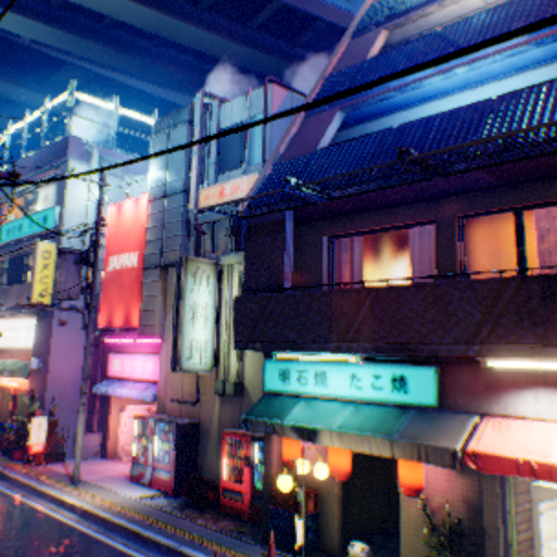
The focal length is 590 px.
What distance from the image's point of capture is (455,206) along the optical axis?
1168 cm

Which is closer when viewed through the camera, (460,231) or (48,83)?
(460,231)

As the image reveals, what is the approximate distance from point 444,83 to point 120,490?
14.4 m

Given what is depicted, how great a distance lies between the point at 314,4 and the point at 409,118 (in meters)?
23.9

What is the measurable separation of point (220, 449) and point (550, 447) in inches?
406

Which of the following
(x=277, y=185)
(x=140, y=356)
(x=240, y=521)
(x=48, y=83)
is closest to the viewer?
(x=277, y=185)

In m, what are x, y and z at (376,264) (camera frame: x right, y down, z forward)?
(2.10, -0.36, 13.28)

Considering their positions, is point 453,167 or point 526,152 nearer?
point 526,152

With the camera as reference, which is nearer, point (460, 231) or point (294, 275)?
point (460, 231)

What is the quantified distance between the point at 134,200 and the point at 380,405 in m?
13.8

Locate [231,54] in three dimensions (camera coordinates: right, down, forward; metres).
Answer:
(-3.07, -14.44, 36.36)

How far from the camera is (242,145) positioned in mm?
18617

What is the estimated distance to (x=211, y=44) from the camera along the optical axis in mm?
35217

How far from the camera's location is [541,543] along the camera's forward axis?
11.4 metres

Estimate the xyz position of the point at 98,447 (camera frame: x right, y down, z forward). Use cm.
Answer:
(-711, 652, 2276)

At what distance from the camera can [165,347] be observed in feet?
65.7

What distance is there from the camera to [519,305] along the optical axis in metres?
9.35

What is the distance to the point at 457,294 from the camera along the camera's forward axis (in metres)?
10.0

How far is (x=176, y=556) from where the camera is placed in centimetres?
1278

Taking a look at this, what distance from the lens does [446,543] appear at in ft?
36.9

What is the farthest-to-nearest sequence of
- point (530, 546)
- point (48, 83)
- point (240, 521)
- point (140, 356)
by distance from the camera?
point (48, 83), point (140, 356), point (240, 521), point (530, 546)

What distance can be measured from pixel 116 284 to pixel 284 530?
12207mm

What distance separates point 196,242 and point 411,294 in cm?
1030
